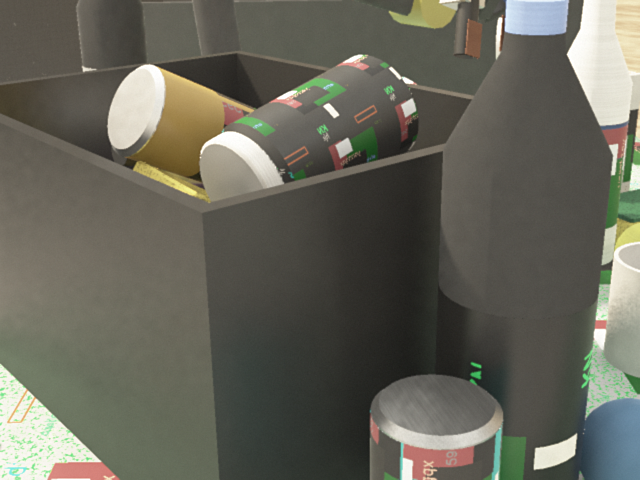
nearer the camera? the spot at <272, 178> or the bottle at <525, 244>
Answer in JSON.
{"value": "bottle at <525, 244>"}
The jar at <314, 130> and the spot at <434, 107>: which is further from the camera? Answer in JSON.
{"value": "spot at <434, 107>"}
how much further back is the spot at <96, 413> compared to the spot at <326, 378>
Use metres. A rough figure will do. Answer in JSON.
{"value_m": 0.09}
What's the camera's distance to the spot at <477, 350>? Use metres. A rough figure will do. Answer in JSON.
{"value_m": 0.47}
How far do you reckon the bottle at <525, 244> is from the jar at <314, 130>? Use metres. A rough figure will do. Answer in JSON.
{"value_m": 0.17}
